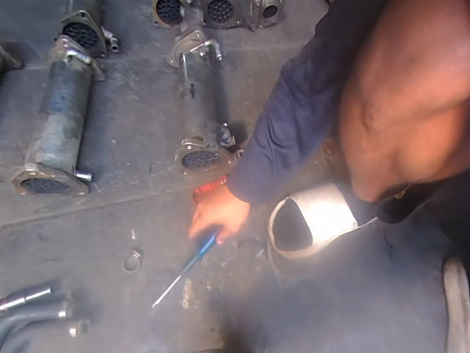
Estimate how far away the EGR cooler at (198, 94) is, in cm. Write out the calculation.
Edges: (182, 33), (212, 172)
Physical size ≈ 32.0 cm
Size in pixels = √((212 − 182)² + (172 − 33)²) = 142 px
Focal length ≈ 270 px
Distance from the camera = focal length × physical size / size in pixels = 270 × 32.0 / 142 = 60.8 cm
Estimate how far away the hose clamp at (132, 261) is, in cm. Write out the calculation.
Edges: (140, 250), (124, 270)
Physical size ≈ 4.7 cm
Size in pixels = √((140 − 124)² + (270 − 250)²) = 26 px
Distance from the camera = focal length × physical size / size in pixels = 270 × 4.7 / 26 = 48.8 cm
